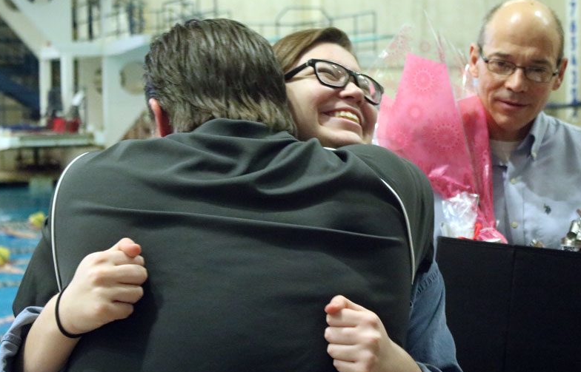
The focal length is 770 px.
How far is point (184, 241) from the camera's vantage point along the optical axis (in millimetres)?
1007

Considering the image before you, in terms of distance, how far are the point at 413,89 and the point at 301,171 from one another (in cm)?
111

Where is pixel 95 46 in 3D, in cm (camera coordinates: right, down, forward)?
(-362, -260, 1431)

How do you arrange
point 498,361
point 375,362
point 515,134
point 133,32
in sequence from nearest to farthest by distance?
point 375,362 → point 498,361 → point 515,134 → point 133,32

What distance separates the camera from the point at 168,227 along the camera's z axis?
39.9 inches

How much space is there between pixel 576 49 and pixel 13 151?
11.2m

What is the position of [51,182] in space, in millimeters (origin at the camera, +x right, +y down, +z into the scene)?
(-4463, -69, 14392)

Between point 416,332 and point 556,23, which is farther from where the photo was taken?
point 556,23

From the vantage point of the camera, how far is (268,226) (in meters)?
1.01

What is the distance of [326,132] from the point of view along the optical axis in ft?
4.76

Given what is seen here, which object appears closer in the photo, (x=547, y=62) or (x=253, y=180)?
(x=253, y=180)

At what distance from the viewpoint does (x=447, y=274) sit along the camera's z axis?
185cm

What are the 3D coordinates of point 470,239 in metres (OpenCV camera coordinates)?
(0.44, 0.13, 1.85)

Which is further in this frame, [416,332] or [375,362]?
[416,332]

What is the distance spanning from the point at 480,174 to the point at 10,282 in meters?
5.69

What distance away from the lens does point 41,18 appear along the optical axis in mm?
14457

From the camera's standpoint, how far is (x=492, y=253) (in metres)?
1.81

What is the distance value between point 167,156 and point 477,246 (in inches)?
39.2

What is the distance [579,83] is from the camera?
43.7ft

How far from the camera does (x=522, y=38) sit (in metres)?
2.01

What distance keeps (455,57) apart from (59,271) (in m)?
1.48

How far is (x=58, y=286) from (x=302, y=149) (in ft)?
1.38

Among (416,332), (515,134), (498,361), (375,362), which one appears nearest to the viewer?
(375,362)
